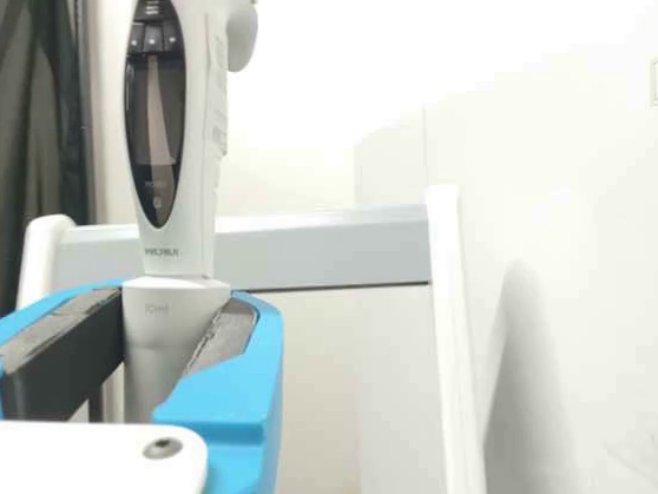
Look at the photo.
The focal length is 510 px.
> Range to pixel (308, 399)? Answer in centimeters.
111.4 centimeters.
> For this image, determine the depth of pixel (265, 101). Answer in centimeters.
113.6 centimeters.
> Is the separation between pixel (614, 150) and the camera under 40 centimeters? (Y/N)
Y.
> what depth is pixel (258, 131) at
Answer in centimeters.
113.8 centimeters.
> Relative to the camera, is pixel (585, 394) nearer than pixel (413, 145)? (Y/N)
Y.
